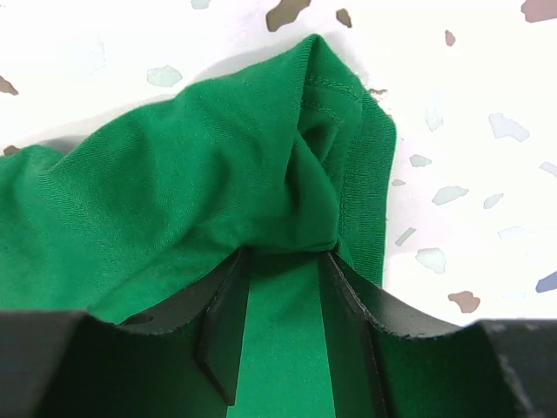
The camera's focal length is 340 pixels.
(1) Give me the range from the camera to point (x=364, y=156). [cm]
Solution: 12.6 cm
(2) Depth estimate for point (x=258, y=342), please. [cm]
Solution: 16.5 cm
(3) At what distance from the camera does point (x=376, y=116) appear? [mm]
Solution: 119 mm
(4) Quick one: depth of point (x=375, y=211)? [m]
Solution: 0.136 m
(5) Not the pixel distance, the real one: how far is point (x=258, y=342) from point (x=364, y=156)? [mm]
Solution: 101 mm
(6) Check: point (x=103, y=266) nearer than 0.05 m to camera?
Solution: nope
